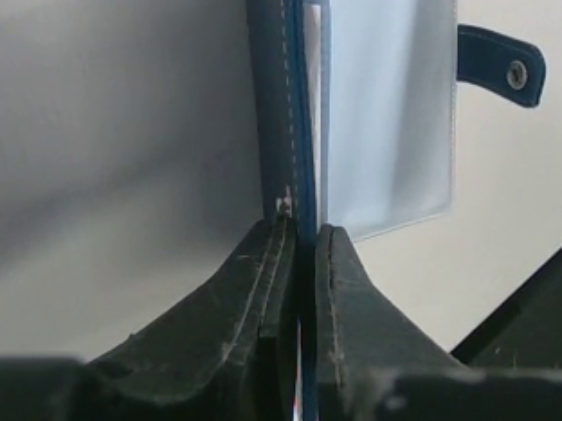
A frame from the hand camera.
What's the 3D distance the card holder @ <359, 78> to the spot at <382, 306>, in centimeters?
11.2 cm
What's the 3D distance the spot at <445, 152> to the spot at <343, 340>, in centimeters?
15.0 cm
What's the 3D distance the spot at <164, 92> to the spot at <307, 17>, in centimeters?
6.1 cm
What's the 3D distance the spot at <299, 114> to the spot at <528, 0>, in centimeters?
19.1 cm
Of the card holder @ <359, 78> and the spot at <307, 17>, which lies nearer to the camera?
the spot at <307, 17>
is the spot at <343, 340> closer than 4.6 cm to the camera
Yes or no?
no
